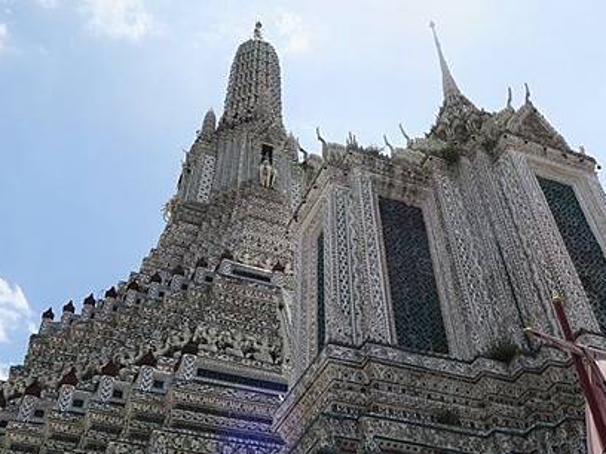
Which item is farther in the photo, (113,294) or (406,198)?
(113,294)

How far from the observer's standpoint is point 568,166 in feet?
50.3

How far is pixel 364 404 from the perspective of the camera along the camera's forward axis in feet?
34.6

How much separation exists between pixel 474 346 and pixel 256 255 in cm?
1521

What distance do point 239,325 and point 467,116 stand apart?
884 cm

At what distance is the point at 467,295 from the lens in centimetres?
1286

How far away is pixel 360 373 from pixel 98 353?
47.8ft

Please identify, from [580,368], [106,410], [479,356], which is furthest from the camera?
[106,410]

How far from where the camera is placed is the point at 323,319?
13.2 m

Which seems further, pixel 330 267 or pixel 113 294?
pixel 113 294

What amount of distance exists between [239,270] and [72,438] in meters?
8.54

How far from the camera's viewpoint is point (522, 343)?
11.7m

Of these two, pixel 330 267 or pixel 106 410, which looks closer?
pixel 330 267

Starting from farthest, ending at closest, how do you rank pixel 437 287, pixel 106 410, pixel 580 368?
pixel 106 410 > pixel 437 287 > pixel 580 368

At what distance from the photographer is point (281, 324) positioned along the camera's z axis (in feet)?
69.9

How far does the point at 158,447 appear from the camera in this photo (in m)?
14.7

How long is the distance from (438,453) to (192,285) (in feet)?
49.1

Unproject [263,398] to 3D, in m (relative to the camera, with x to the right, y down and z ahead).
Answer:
(-0.88, 3.85, 17.26)

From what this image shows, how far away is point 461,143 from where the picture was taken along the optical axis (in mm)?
16113

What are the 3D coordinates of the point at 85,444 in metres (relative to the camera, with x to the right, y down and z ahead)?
(-4.64, 4.64, 16.51)

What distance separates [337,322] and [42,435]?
29.7ft

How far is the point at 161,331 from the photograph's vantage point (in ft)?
74.1

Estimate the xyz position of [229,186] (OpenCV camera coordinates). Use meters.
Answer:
(-3.30, -1.84, 34.03)
